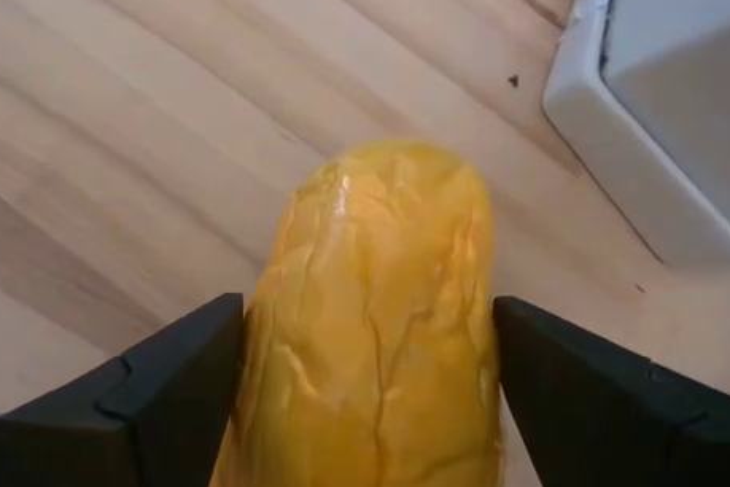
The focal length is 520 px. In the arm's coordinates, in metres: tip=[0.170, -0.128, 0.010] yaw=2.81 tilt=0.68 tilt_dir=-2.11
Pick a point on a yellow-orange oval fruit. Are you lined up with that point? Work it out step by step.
Yellow-orange oval fruit: at (372, 303)
Going straight down, the gripper lands at: (377, 313)
Error right in the image ≈ -0.005 m
Error up in the image ≈ 0.000 m
Image right, in the arm's axes = (cos(yaw), sin(yaw)) = (cos(2.81), sin(2.81)) = (-0.946, 0.326)
Image up, in the arm's axes = (-sin(yaw), cos(yaw)) = (-0.326, -0.946)
Move = error right × image right + error up × image up = -0.005 × (-0.946, 0.326) + 0.000 × (-0.326, -0.946) = (0.005, -0.002) m
Target = tip + move = (0.170, -0.128) + (0.005, -0.002) = (0.175, -0.130) m
Distance to move = √(0.005² + (-0.002)²) = 0.005 m
Lined up (within 0.02 m)? 0.005 < 0.02, so yes
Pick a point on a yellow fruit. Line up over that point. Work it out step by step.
Yellow fruit: at (285, 333)
Going straight down, the gripper lands at: (377, 313)
Error right in the image ≈ -0.021 m
Error up in the image ≈ -0.005 m
Image right, in the arm's axes = (cos(yaw), sin(yaw)) = (cos(2.81), sin(2.81)) = (-0.946, 0.326)
Image up, in the arm's axes = (-sin(yaw), cos(yaw)) = (-0.326, -0.946)
Move = error right × image right + error up × image up = -0.021 × (-0.946, 0.326) + (-0.005) × (-0.326, -0.946) = (0.021, -0.002) m
Target = tip + move = (0.170, -0.128) + (0.021, -0.002) = (0.191, -0.130) m
Distance to move = √(0.021² + (-0.002)²) = 0.021 m
Lined up to begin with (within 0.02 m)? 0.021 ≥ 0.02, so no
